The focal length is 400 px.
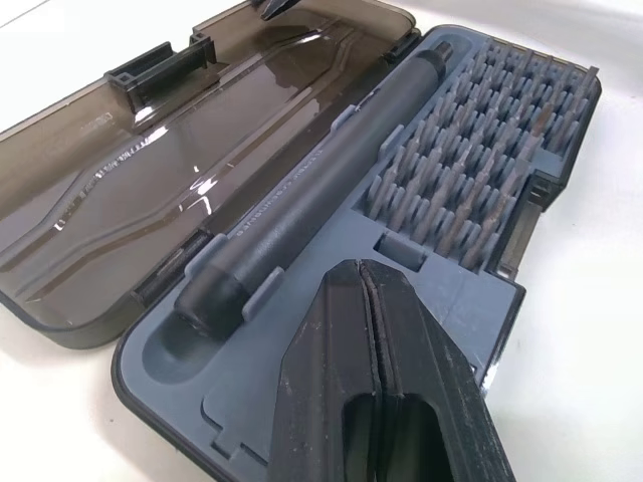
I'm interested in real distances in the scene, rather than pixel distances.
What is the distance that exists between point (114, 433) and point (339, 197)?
8.8 cm

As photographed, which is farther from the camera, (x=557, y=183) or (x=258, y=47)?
(x=258, y=47)

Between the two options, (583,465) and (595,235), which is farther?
(595,235)

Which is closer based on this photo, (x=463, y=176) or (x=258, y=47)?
(x=463, y=176)

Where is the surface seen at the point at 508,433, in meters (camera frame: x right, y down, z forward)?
(0.048, 0.049, 0.100)

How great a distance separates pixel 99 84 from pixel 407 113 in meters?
0.13

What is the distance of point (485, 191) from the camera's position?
122mm

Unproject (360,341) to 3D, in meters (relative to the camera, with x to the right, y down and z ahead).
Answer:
(0.006, 0.016, 0.063)

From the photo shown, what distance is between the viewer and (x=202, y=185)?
14.4 centimetres

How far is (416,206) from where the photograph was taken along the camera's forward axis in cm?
11.9

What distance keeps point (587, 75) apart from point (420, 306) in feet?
0.47

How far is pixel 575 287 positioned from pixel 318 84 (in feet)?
0.43

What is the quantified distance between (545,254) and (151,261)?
12.9 centimetres

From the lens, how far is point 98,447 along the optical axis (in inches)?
3.82

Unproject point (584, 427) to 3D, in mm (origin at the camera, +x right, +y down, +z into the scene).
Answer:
(68, 48, 101)

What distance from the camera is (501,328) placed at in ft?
0.33

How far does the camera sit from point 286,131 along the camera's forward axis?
161 mm

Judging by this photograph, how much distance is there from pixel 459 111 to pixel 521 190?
3.8 centimetres

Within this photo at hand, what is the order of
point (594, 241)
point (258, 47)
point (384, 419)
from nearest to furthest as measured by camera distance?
point (384, 419)
point (594, 241)
point (258, 47)

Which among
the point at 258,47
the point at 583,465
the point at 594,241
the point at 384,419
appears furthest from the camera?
the point at 258,47

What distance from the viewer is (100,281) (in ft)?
0.40

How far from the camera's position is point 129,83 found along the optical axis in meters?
0.16

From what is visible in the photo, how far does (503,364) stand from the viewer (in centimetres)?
11.0
